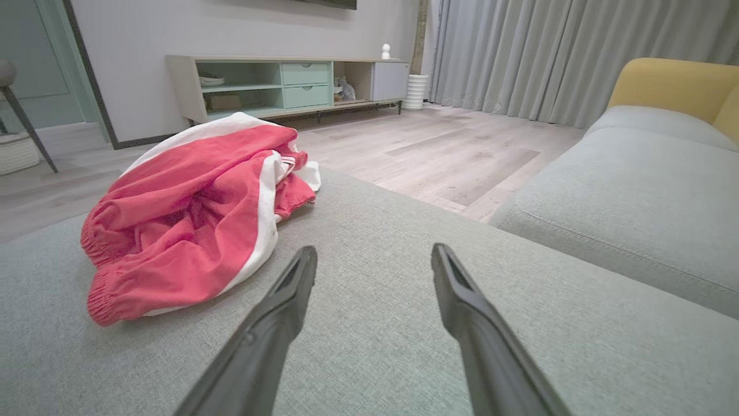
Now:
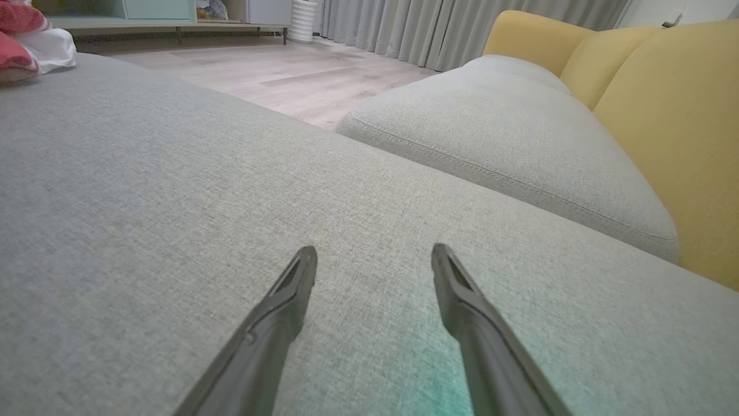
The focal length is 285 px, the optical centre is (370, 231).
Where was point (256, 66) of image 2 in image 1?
[379, 137]
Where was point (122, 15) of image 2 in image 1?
[281, 105]
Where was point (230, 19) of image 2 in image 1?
[357, 99]
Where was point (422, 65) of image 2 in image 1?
[534, 118]
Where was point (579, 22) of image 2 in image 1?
[730, 60]
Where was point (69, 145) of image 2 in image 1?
[384, 286]
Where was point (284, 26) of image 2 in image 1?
[400, 99]
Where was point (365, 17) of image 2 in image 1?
[473, 80]
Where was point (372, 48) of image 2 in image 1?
[479, 108]
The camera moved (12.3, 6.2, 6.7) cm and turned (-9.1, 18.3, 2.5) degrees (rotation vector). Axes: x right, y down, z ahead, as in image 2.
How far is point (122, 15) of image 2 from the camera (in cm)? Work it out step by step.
In image 1: (281, 105)
Lens distortion: too large to triangulate
Depth by eye ≈ 147.2 cm
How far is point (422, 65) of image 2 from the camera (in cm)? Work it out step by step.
In image 1: (534, 118)
Lens distortion: small
Without the rotation = (534, 118) rotated by (9.1, -18.3, -2.5) degrees = (430, 74)
Parallax in y = 74 - 65 = 9 px, too small to triangulate
Depth by eye ≈ 315.2 cm
